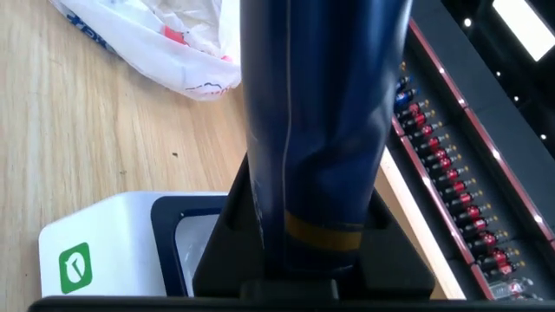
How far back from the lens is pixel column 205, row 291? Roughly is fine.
63mm

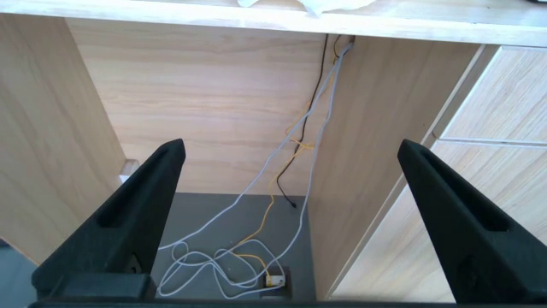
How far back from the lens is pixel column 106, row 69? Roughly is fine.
865mm

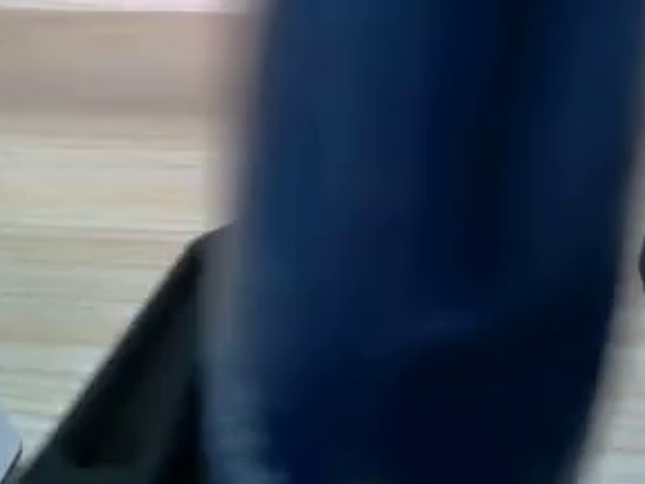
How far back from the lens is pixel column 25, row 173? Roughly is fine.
325mm

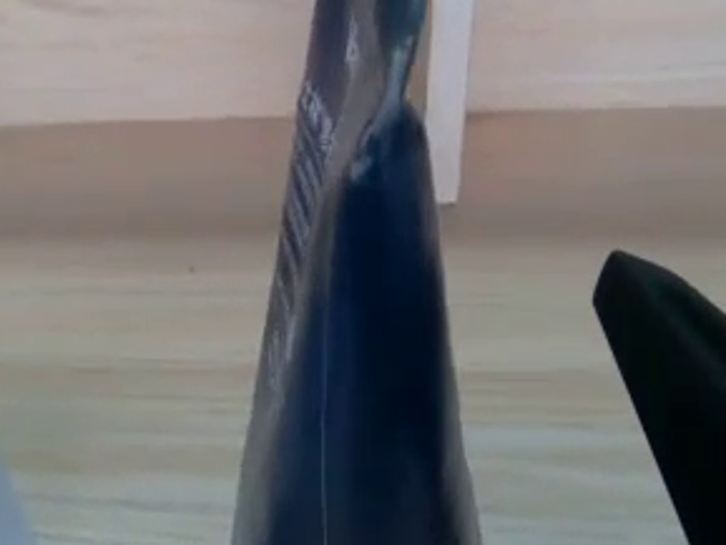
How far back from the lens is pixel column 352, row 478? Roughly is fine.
88mm

